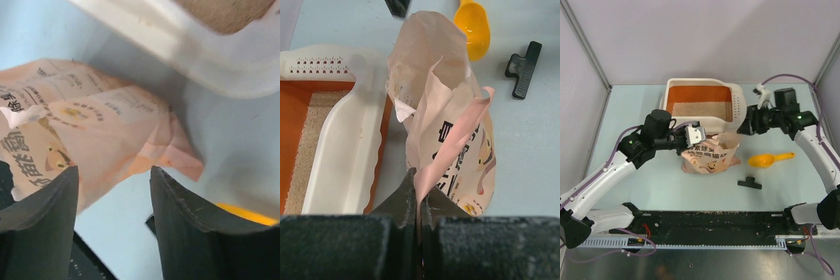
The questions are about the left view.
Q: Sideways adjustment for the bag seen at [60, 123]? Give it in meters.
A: left: 0.041 meters
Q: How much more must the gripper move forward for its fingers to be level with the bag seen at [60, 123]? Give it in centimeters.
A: about 5.2 centimeters
